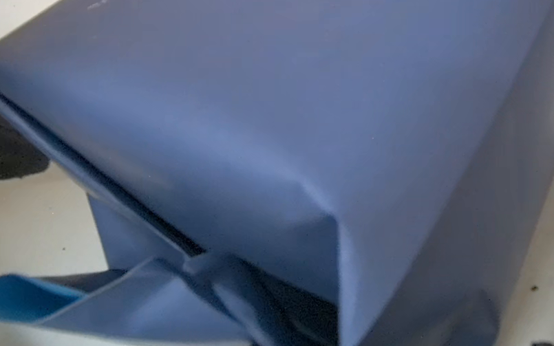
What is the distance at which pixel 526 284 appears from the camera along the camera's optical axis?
0.380 ft

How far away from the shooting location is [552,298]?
11.1 cm

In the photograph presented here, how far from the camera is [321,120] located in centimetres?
7.4

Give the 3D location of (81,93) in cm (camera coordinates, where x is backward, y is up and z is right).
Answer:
(-11.5, 1.7, -4.1)

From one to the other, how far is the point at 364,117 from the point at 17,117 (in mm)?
108

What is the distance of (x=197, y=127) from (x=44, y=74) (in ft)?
0.185

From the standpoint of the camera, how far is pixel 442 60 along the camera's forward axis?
0.074m

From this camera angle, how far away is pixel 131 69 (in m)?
0.109

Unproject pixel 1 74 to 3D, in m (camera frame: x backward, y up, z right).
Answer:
(-0.139, 0.025, -0.067)

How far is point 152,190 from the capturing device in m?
0.113

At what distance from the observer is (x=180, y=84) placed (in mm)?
97

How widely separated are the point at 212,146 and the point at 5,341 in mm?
140

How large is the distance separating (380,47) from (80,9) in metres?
0.091

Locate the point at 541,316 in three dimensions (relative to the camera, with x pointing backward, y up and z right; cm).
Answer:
(-11.0, -3.5, 6.7)

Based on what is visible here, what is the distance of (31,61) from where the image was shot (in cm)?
13.0

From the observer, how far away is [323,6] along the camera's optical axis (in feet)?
0.311
